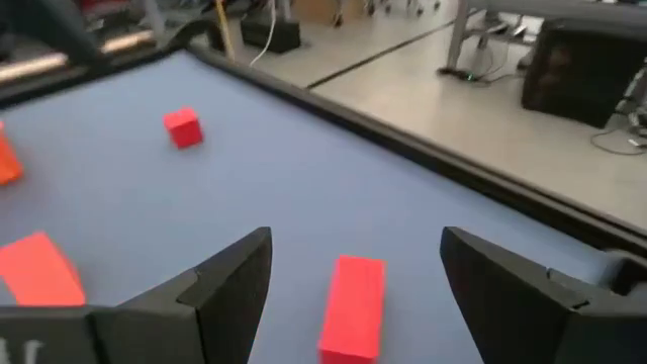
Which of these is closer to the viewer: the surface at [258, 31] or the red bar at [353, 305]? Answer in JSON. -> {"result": "red bar at [353, 305]"}
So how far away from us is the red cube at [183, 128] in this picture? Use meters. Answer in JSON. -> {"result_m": 0.34}
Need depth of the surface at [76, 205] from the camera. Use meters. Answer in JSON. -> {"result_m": 0.29}
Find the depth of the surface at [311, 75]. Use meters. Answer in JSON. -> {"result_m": 2.31}
